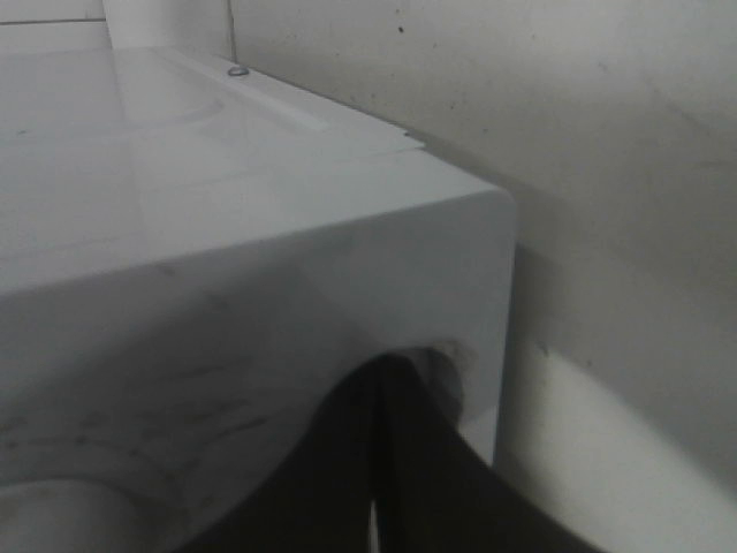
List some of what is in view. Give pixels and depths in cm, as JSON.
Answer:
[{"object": "panel", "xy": [229, 229], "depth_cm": 8.7}]

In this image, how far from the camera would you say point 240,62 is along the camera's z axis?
0.313 m

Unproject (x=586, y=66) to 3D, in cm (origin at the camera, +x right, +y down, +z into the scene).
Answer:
(4.1, -3.6, 11.0)

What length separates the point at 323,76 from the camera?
0.220m

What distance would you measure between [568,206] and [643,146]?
0.071 feet

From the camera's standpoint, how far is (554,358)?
134 mm

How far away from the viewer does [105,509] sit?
8.3cm

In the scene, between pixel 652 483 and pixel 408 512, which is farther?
pixel 652 483

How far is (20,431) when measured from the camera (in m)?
0.078

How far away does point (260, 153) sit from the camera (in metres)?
0.123

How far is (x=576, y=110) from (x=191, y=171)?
3.00 inches

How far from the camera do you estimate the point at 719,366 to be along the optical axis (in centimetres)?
9.7

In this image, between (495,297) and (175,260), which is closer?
(175,260)

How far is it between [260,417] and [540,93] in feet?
0.280

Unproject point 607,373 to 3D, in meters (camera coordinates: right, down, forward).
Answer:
(0.050, 0.025, 0.120)

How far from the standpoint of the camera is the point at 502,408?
15.7cm

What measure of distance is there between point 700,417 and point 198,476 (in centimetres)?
8.7
